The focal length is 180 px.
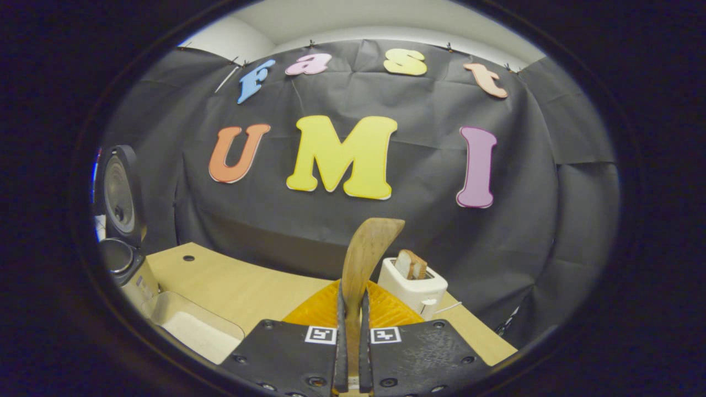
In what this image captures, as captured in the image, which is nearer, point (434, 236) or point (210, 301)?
point (210, 301)

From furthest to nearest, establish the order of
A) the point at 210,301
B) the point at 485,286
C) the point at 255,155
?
the point at 255,155 > the point at 485,286 > the point at 210,301

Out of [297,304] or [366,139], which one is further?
[366,139]

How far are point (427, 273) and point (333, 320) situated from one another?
402mm

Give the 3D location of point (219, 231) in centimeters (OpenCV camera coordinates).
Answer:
(-56.6, 8.4, 63.4)

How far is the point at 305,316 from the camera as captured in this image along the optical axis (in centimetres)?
8.1

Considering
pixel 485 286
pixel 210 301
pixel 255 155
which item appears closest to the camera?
pixel 210 301

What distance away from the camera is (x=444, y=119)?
468 millimetres

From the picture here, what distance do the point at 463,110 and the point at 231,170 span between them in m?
0.938

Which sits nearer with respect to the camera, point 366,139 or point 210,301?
point 210,301

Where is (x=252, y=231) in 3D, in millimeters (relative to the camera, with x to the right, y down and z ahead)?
(-357, 71, 600)

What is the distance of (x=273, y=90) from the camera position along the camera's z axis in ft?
2.047

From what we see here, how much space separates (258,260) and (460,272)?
0.751m

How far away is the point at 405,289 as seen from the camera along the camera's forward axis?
33.0cm

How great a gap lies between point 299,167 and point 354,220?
0.273 m

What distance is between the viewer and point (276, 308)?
0.380 metres

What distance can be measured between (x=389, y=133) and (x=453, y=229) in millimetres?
393

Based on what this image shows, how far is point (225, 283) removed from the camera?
0.427 m

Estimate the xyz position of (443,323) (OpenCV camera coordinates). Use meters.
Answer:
(0.044, 0.058, 0.062)

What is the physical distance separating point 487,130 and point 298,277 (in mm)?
885

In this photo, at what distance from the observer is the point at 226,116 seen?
25.80 inches

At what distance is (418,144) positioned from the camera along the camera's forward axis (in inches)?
19.34

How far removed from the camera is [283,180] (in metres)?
0.590
